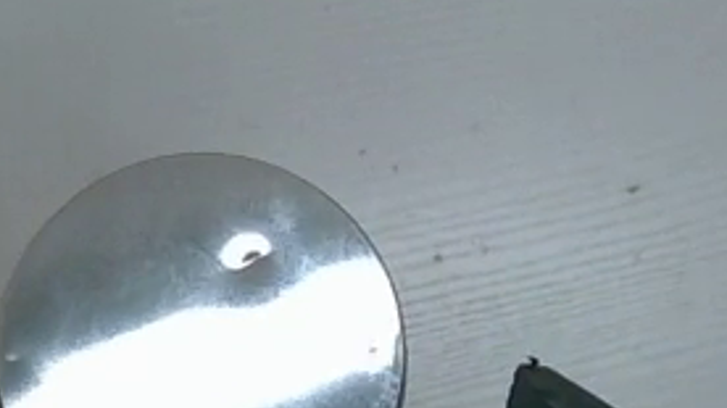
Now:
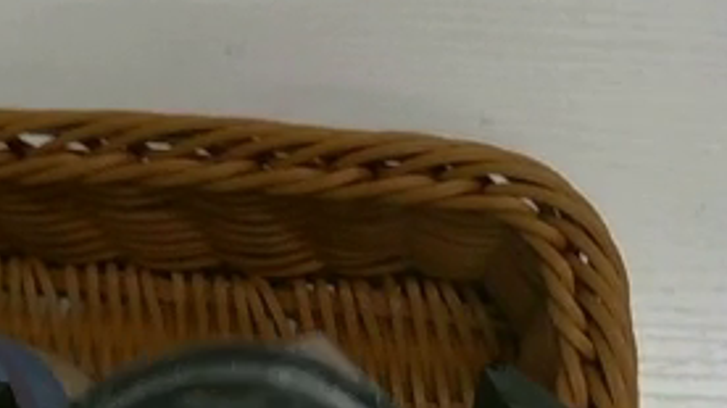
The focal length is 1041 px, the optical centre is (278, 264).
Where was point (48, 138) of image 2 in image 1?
out of view
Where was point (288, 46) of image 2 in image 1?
out of view
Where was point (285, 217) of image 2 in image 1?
out of view
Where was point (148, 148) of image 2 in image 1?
out of view
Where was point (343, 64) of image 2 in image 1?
out of view
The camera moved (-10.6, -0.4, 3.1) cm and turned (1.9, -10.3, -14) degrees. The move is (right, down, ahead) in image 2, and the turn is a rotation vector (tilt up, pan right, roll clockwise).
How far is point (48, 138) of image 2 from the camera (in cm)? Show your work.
In image 1: out of view, so can't triangulate
Depth ≈ 23.9 cm
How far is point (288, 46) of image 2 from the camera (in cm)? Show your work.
In image 1: out of view, so can't triangulate
Depth ≈ 29.9 cm
